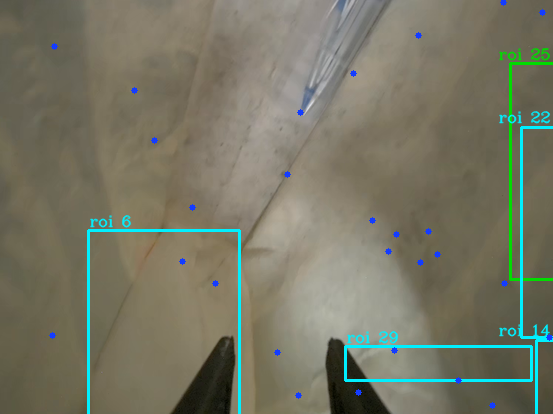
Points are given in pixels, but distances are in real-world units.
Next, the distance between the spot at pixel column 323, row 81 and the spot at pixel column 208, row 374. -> approx. 19.0 cm
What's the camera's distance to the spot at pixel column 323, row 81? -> approx. 19.3 cm
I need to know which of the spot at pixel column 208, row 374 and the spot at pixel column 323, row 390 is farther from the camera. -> the spot at pixel column 323, row 390
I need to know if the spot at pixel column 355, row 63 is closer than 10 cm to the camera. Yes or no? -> no
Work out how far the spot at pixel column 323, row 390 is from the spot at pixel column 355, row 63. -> approx. 22.3 cm
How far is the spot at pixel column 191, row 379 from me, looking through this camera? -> approx. 19.5 cm
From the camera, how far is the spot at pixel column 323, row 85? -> approx. 19.4 cm
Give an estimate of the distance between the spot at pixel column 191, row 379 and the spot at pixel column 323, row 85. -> approx. 23.7 cm
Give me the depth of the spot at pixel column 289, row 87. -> approx. 21.1 cm
